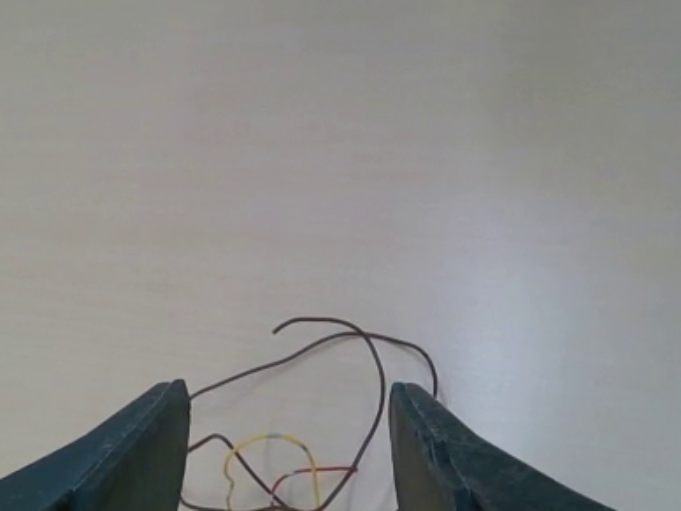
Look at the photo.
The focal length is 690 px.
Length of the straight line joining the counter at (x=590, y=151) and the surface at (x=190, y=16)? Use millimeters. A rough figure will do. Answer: 283 millimetres
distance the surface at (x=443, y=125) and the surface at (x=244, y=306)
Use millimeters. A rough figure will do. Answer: 141 millimetres
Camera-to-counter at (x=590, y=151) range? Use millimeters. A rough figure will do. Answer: 339 millimetres
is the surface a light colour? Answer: yes, it's pale
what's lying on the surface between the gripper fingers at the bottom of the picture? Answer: it's a loose tangle of thin wires.
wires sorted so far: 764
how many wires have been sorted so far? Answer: 764 wires
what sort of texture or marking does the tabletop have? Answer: faint, wood-like streaks
